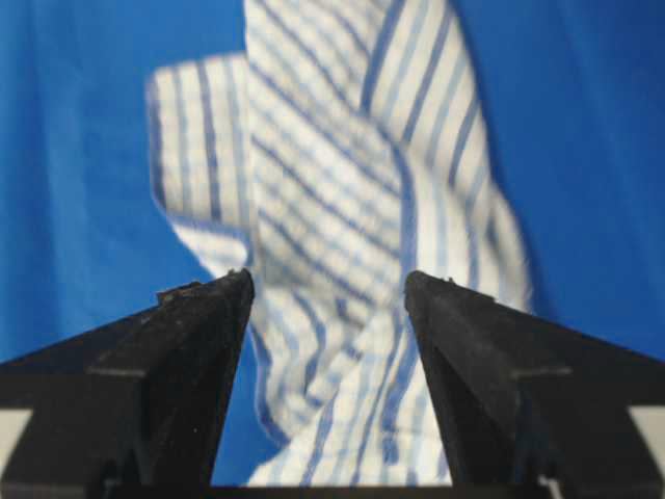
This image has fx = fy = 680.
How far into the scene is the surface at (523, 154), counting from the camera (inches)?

It's roughly 13.0 inches from the lens.

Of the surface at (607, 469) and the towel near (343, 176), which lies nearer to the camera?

That would be the surface at (607, 469).

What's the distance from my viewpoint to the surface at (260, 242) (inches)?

That's 12.4 inches.

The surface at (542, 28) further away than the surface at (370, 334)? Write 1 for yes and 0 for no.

1

